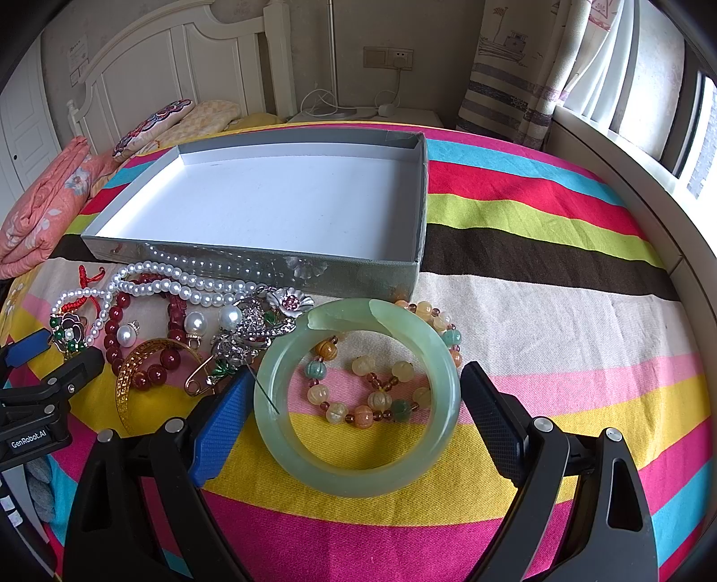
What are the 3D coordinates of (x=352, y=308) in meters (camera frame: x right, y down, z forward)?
(-0.003, 0.005, 0.106)

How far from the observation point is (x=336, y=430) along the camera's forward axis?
105mm

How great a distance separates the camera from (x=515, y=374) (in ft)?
0.380

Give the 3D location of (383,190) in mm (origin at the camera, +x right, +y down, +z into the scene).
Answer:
(17, -82, 201)

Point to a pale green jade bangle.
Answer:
(359, 470)

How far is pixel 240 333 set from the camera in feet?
0.352

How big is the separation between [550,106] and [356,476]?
606 millimetres

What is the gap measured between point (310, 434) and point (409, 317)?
2.48 inches

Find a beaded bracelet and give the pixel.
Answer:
(359, 412)

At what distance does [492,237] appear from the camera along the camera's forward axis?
17.2 cm

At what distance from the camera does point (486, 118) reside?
1.834 feet

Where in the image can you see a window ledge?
[628,161]

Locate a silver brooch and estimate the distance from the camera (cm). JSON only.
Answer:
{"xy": [251, 331], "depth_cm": 10.6}

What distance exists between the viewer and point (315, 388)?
0.108m

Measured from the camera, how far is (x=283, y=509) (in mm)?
83

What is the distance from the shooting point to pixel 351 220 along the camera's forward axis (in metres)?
0.179

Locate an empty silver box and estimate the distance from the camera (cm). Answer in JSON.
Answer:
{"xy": [251, 264], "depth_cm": 13.1}

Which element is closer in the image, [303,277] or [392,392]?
[392,392]

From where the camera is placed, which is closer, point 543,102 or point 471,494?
point 471,494

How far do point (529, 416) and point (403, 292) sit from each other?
8.0cm

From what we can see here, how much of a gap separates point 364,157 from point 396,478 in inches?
9.86

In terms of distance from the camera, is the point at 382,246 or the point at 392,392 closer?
the point at 392,392
